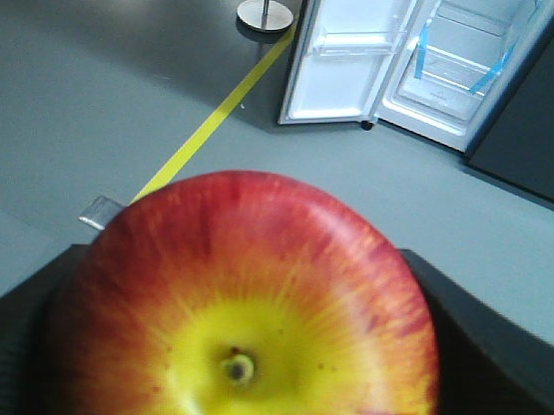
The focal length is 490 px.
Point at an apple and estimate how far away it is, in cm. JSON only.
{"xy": [236, 294], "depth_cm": 8.5}
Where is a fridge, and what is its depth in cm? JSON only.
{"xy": [419, 26], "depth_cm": 164.3}
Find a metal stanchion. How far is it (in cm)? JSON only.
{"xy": [264, 15], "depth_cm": 234.9}
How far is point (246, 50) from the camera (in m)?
2.211
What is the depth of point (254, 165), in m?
1.725
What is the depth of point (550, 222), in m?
1.691
